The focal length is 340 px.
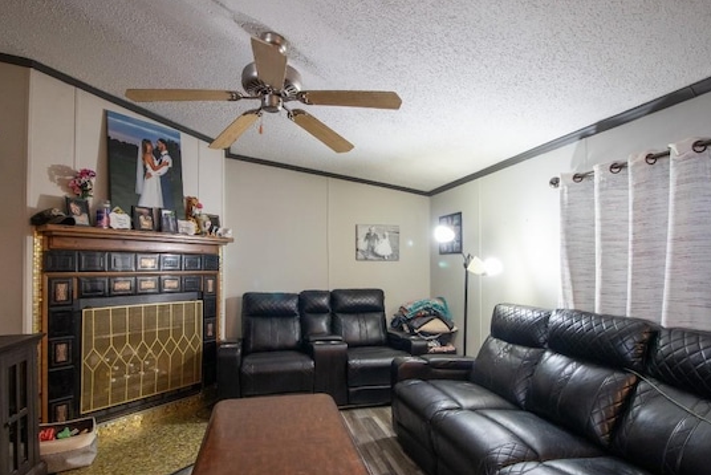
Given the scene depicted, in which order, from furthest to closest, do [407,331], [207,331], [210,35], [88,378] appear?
[407,331]
[207,331]
[88,378]
[210,35]

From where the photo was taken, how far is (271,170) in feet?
13.2

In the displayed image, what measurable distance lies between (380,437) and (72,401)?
2.25 m

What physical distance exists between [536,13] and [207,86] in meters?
2.01

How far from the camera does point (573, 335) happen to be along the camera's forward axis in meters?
2.05

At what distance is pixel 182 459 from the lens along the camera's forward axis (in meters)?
2.19

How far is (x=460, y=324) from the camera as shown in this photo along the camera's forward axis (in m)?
3.90

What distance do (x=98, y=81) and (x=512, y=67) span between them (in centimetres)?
277

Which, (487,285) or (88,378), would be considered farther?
(487,285)

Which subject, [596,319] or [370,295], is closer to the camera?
[596,319]

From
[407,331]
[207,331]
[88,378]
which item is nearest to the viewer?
[88,378]

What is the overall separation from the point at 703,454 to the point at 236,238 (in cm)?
376

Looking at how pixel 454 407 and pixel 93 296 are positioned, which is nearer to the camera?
pixel 454 407

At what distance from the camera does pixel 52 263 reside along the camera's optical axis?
225 centimetres

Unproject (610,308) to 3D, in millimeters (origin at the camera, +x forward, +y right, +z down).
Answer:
(2317, 1732, 488)

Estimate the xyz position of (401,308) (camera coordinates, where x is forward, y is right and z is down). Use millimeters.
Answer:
(4228, 575, 902)

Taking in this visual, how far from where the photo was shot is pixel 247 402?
1.97m

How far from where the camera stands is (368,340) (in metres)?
3.77

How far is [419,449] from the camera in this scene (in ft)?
6.94

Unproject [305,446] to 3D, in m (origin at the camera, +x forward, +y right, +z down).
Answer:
(1.48, -0.22, 0.95)

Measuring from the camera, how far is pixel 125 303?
2617mm

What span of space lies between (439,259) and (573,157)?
2024 millimetres

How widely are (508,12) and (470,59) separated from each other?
340 millimetres
